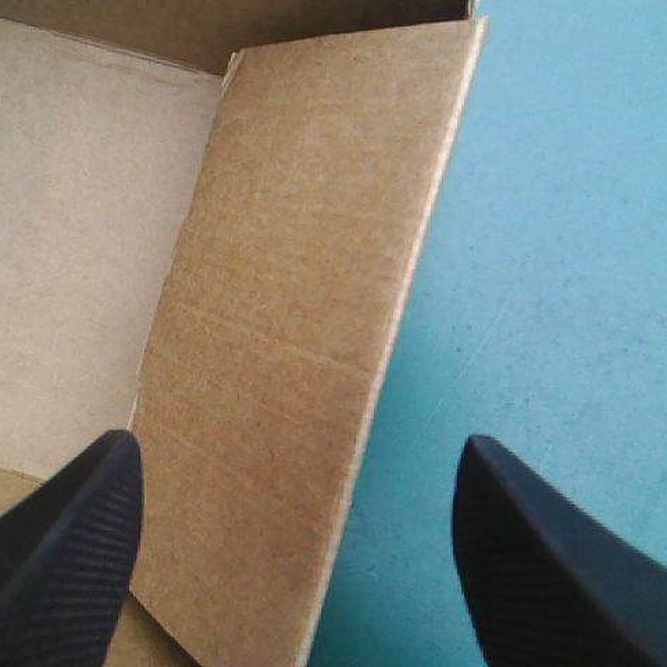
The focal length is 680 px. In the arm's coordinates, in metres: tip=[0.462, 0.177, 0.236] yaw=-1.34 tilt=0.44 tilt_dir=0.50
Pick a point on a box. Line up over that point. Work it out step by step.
Box: pixel (114, 228)
Going straight down, the gripper lands at: (339, 407)
Error right in the picture ≈ -0.092 m
Error up in the picture ≈ 0.070 m
Picture right, in the arm's axes = (cos(yaw), sin(yaw)) = (cos(-1.34), sin(-1.34)) = (0.229, -0.973)
Picture up, in the arm's axes = (-sin(yaw), cos(yaw)) = (0.973, 0.229)
Move = error right × picture right + error up × picture up = -0.092 × (0.229, -0.973) + 0.070 × (0.973, 0.229) = (0.047, 0.106) m
New position = tip + move = (0.462, 0.177) + (0.047, 0.106) = (0.509, 0.283) m
Length of the move = √(0.047² + 0.106²) = 0.116 m
Lined up already (within 0.02 m)? 0.116 ≥ 0.02, so no
